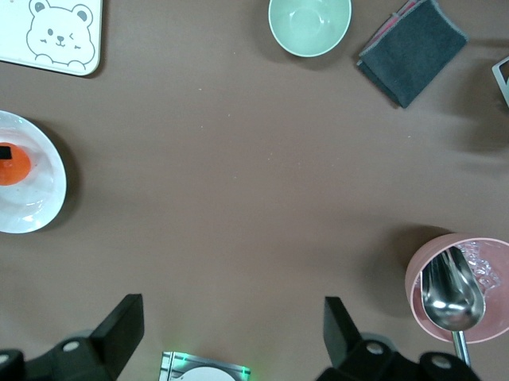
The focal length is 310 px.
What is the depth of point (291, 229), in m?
0.588
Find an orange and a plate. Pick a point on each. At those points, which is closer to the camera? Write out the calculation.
Orange: pixel (14, 167), depth ~ 52.6 cm
Plate: pixel (35, 210), depth ~ 58.1 cm
Depths: 52.6 < 58.1
Answer: orange
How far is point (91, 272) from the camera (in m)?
0.628
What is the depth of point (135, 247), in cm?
61.0
